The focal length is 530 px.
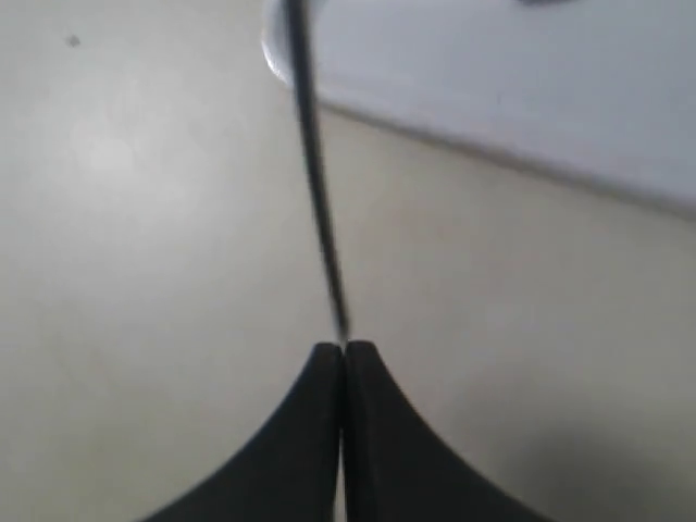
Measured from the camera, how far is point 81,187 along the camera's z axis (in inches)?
7.86

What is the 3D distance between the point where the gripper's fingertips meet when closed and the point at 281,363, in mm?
52

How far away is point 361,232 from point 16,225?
0.445 ft

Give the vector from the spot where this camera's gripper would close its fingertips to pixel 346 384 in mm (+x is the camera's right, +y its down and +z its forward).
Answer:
(1, -6, -24)

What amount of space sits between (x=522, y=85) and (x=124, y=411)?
6.46 inches

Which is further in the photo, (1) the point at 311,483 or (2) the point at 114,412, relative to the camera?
(2) the point at 114,412

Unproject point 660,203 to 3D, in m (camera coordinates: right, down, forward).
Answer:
(0.084, -0.009, 0.144)

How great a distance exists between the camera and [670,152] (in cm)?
14.4

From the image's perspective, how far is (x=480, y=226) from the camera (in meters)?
0.16

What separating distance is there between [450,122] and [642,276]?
68mm

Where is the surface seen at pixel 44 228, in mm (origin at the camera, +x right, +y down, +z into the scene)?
(-113, -4, 202)

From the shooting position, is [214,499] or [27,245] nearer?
[214,499]

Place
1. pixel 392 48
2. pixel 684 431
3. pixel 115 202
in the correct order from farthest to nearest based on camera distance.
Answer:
1. pixel 115 202
2. pixel 392 48
3. pixel 684 431

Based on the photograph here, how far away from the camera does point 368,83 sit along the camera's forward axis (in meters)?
0.17

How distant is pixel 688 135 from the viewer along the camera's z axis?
0.470 feet

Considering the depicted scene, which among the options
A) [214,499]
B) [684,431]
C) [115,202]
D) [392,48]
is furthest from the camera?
[115,202]

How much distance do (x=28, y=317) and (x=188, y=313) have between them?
0.217ft

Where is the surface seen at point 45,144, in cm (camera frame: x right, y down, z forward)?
(-11.5, -3.6, 20.7)

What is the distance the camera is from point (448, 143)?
0.536 ft

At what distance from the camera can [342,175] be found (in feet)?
0.56

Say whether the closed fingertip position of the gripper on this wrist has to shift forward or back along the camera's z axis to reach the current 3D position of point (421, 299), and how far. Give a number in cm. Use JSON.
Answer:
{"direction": "forward", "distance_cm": 3.8}

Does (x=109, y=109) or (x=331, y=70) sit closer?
(x=331, y=70)

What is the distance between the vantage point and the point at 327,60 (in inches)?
7.08

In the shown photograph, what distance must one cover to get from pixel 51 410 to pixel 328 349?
5.23 inches

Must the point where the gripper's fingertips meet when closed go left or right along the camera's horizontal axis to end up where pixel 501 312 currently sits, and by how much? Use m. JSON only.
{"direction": "right", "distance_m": 0.044}

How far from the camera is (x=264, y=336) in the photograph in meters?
0.17

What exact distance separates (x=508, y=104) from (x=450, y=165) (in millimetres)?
24
